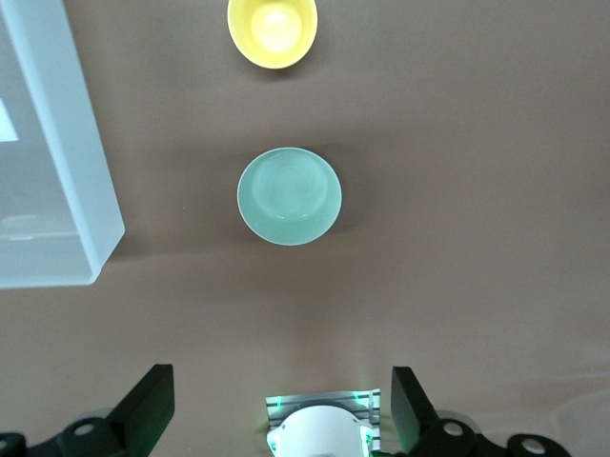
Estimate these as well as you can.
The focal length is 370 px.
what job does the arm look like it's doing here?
Probably picking up or sorting bowls.

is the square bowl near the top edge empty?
It's round, and yes, empty.

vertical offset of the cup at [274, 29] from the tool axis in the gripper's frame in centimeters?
up by 25.4

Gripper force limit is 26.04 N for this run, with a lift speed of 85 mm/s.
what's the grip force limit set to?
The grip force limit is 26.04 N.

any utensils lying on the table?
No, there aren't any utensils on the table.

